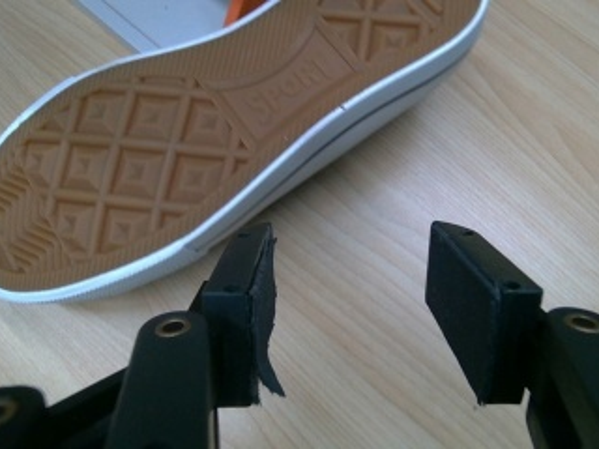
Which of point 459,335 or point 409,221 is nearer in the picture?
point 459,335

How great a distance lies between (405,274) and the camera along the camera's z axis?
8.22 inches

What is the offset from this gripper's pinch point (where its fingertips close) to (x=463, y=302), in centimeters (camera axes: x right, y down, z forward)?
(2.0, 1.0, -2.9)

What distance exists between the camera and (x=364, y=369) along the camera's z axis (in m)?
0.196

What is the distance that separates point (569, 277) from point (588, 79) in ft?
0.422

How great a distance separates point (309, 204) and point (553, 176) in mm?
140

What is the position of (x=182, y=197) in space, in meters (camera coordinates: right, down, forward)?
(-0.045, -0.011, 0.161)

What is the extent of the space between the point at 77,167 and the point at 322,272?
0.120 metres

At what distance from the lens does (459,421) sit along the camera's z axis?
0.619 feet

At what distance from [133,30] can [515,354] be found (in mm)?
255

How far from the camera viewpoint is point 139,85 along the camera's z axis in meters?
0.174

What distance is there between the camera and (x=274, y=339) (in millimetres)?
200

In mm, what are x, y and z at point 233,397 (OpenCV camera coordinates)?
(-12, 32, 76)

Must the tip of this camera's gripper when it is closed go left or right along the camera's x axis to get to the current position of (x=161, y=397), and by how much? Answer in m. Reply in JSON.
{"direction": "left", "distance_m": 0.032}

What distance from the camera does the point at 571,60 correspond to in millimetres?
247

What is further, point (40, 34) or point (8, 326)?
point (40, 34)

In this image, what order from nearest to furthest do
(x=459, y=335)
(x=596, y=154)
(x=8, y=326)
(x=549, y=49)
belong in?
(x=459, y=335)
(x=8, y=326)
(x=596, y=154)
(x=549, y=49)

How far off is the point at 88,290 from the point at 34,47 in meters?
0.172

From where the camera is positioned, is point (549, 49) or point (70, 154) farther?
point (549, 49)

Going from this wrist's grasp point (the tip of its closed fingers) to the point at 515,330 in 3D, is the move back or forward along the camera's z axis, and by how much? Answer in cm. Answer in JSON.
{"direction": "back", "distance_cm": 4.1}

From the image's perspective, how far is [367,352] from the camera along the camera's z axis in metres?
0.198

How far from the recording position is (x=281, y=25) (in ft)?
0.570

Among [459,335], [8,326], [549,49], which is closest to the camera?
[459,335]

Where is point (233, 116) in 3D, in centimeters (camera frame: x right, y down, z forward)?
(-2.7, -4.4, 16.7)

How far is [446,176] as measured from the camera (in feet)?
0.737

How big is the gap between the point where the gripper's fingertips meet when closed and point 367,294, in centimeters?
10.1
